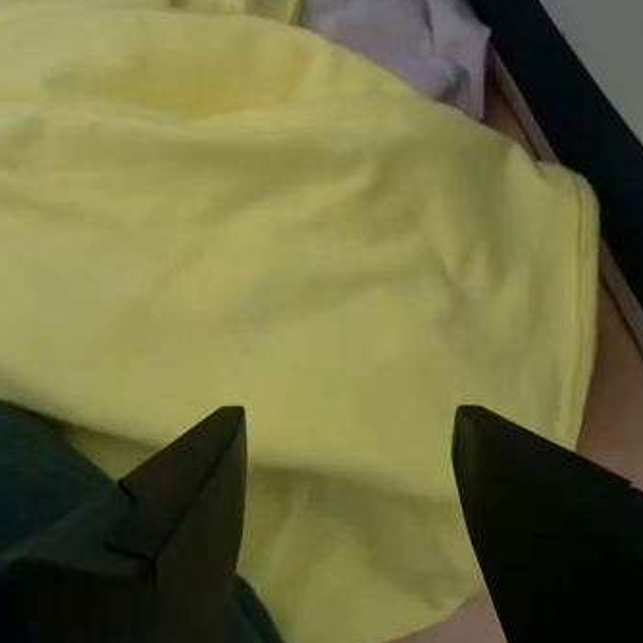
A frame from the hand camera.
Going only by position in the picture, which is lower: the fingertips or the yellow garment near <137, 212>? the fingertips
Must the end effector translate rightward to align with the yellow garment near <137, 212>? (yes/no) no
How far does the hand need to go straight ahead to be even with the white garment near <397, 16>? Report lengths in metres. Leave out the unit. 0.252
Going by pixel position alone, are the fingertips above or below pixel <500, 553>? above
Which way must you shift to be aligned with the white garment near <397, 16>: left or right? right
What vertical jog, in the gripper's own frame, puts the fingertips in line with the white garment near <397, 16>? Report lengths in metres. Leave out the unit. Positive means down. -0.092
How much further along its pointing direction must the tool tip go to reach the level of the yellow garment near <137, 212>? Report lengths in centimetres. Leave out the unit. 12.5
